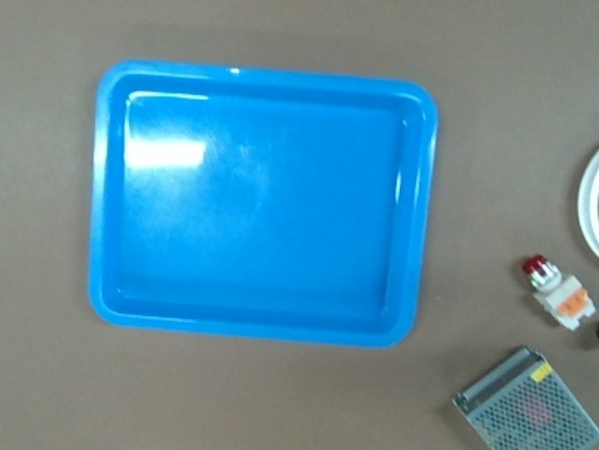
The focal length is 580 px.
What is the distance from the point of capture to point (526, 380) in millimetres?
592

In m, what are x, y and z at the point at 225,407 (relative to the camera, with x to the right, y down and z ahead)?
(-0.081, 0.200, 0.612)

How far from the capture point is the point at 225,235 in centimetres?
60.3

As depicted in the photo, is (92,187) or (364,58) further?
(364,58)

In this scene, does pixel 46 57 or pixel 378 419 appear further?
pixel 378 419

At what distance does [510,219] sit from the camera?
2.053 ft

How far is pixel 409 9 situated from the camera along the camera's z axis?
611 mm

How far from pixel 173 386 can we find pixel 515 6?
0.53 meters

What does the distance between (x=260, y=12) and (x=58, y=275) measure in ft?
1.13

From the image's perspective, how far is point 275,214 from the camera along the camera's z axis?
0.61m

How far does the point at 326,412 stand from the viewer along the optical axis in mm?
620

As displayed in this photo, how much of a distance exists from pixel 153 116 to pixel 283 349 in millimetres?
280

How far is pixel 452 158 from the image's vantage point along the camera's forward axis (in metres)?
0.62

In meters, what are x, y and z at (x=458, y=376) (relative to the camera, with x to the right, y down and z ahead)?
(0.172, 0.165, 0.628)

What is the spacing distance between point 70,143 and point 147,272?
15.6 cm

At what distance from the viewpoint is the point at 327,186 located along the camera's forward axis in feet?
2.00

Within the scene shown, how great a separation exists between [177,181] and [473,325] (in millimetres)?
350

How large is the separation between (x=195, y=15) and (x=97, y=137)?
15.9 cm

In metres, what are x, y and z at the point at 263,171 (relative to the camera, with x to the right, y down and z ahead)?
(-0.038, -0.054, 0.604)

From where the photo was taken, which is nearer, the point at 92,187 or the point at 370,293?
the point at 92,187

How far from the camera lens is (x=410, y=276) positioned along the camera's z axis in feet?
1.94
